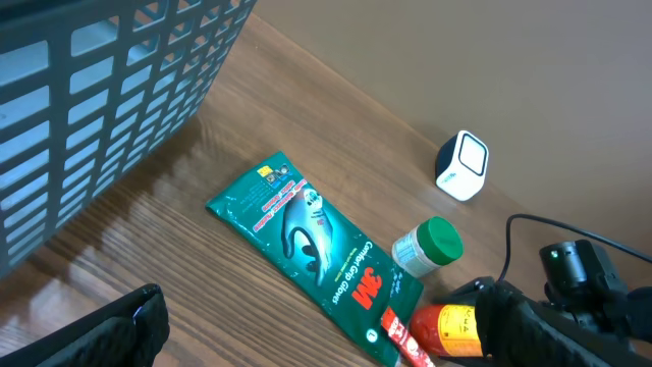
- Which way in the frame, right or left, does the grey grid need to be nudged to align with the gripper?
= right
- Which way must the bottle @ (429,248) move to reach the grey grid, left or right?
= left
- Retreating from the grey grid: gripper down or up in the image?
= down
- How does the grey grid compare with the bottle in distance from the camera? Answer farther or closer.
= closer
- Moving the grey grid toward the bottle: up or down, as seen in the picture?
= down
